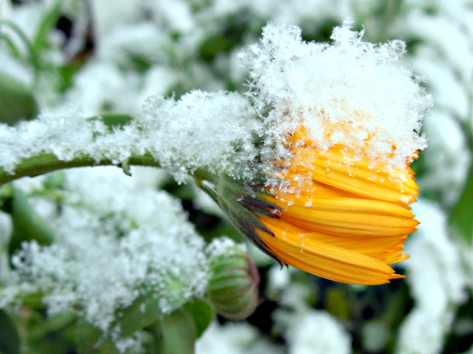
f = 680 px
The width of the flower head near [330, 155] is 1.2 inches.
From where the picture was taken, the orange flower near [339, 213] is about 3.7 inches away.
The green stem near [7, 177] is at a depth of 4.0 inches.
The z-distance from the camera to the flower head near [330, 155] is 3.7 inches.
